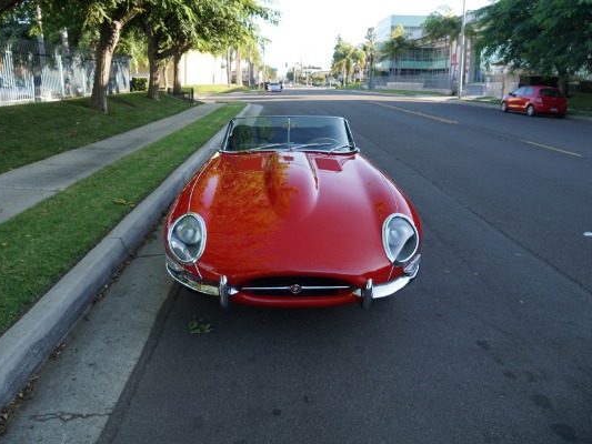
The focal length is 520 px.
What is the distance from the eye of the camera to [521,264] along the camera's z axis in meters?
4.82

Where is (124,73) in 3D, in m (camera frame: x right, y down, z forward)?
(-10.38, -8.99, 31.04)

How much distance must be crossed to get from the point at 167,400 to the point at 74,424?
1.55 feet

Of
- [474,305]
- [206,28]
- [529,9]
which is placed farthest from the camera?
[529,9]

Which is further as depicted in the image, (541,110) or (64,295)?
(541,110)

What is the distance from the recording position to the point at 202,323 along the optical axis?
12.0 feet

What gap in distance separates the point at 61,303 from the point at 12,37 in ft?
98.4

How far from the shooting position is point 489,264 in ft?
15.8

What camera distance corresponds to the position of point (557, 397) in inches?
112

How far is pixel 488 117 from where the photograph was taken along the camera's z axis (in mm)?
23449

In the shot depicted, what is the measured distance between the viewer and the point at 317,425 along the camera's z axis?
2612 mm

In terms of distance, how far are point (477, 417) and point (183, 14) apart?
706 inches

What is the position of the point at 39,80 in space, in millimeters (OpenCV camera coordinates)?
(-9795, -5406, 19474)

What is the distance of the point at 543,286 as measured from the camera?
4.32m

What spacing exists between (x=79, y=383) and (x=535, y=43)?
28.1 metres

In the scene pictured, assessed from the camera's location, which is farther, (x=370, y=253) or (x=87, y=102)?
(x=87, y=102)

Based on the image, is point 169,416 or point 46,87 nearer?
point 169,416

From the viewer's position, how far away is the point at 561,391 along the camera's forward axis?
2900mm

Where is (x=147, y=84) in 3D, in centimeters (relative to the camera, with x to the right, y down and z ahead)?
(-990, -913, 3408)

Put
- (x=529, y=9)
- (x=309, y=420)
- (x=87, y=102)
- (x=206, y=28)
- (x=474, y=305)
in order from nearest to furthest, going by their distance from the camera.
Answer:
(x=309, y=420) → (x=474, y=305) → (x=87, y=102) → (x=206, y=28) → (x=529, y=9)

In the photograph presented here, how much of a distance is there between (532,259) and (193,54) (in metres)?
70.4

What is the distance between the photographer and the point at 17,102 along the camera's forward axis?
18.0m

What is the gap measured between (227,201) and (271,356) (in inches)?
45.8
